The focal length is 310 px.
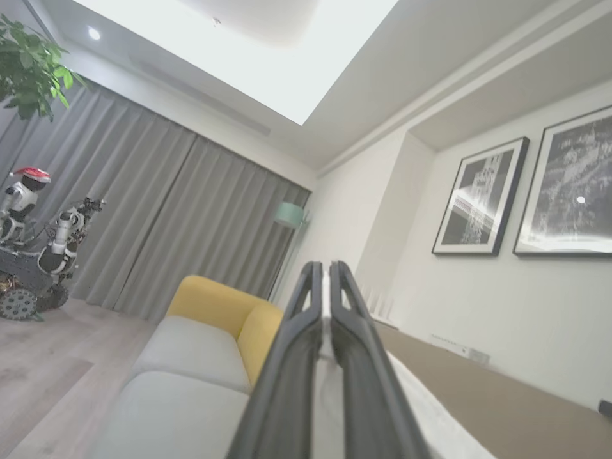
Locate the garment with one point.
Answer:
(426, 415)

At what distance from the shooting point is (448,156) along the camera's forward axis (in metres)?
2.039

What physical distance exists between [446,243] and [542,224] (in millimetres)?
513

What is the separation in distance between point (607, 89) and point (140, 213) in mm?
3664

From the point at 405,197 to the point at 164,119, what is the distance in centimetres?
278.8

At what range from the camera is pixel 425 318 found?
158.0cm

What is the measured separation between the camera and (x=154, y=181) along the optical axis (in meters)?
3.394

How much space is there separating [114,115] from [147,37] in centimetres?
103.1

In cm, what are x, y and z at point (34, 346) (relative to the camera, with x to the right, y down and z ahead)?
(-158.8, 68.7, 182.0)

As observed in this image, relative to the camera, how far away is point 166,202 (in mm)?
3410

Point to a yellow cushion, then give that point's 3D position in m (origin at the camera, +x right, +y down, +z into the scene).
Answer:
(221, 307), at (-0.704, 0.654, 2.634)

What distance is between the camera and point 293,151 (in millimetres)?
3702

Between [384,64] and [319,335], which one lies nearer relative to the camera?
[319,335]

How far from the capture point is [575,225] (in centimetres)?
105.9

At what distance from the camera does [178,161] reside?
349.0cm

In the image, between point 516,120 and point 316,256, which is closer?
point 516,120

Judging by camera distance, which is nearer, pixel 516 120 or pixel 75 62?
pixel 516 120

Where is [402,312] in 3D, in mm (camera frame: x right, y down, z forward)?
(560, 484, 1763)

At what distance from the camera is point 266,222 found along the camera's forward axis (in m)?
3.725
